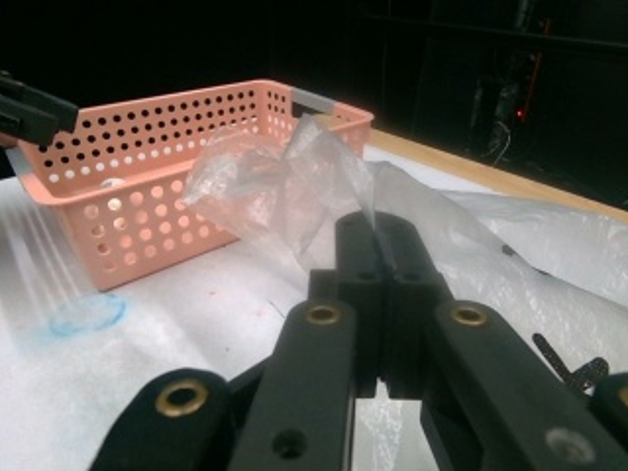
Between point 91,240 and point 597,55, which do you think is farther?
point 597,55

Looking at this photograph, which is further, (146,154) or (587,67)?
(587,67)

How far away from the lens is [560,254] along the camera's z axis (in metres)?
0.31

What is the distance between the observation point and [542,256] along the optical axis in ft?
1.03

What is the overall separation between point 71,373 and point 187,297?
0.09 metres

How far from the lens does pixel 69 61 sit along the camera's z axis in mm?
893

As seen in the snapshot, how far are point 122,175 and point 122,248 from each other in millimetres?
203

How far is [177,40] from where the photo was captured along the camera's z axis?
104.2 cm

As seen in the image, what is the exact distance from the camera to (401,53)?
4.746ft

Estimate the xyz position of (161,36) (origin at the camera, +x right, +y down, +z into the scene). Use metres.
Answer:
(-0.354, -0.466, 1.013)

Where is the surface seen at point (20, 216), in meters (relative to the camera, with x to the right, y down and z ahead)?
(-0.285, -0.018, 0.429)

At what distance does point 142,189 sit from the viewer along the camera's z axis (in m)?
0.30

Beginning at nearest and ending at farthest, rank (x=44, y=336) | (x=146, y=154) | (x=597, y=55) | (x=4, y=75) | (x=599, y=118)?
(x=44, y=336), (x=4, y=75), (x=146, y=154), (x=597, y=55), (x=599, y=118)

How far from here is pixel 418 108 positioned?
1530 millimetres

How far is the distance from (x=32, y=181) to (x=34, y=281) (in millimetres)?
87

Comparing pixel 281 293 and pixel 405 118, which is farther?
pixel 405 118

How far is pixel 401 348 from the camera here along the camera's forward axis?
8.0 centimetres

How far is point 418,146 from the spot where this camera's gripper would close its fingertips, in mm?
523

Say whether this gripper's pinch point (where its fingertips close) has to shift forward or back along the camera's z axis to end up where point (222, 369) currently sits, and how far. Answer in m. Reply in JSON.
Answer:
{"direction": "forward", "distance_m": 0.148}

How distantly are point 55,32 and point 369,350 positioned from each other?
1.02 m

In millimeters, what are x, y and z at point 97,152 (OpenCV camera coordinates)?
(-243, -94, 491)

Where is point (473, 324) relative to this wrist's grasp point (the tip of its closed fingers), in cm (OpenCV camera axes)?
(1.1, 0.8, -4.4)

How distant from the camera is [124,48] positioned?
97.0cm

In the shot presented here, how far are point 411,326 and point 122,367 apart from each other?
0.24 meters

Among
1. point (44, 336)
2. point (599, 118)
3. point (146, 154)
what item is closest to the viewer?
point (44, 336)

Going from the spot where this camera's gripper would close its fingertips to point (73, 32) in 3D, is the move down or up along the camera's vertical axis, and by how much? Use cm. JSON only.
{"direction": "up", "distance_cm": 41.7}

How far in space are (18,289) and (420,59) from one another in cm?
142.2
